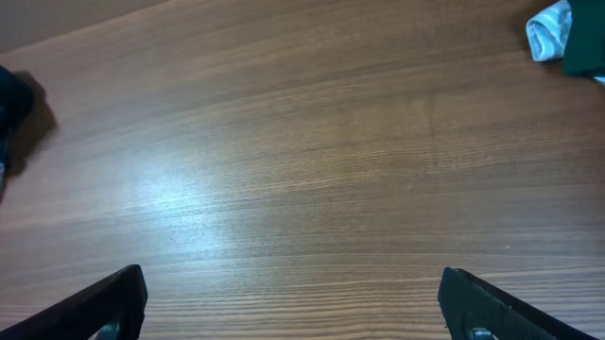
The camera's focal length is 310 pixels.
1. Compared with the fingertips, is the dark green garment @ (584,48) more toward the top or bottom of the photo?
The dark green garment @ (584,48) is closer to the top edge than the fingertips.
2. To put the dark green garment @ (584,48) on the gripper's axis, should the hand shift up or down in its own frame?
Move the gripper up.
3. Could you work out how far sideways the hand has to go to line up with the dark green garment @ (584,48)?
30.9 cm right, roughly.
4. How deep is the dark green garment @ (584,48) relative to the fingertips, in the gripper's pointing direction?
28.7 cm.
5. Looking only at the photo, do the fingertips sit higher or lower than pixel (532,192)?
In the photo, the fingertips appear lower than pixel (532,192).
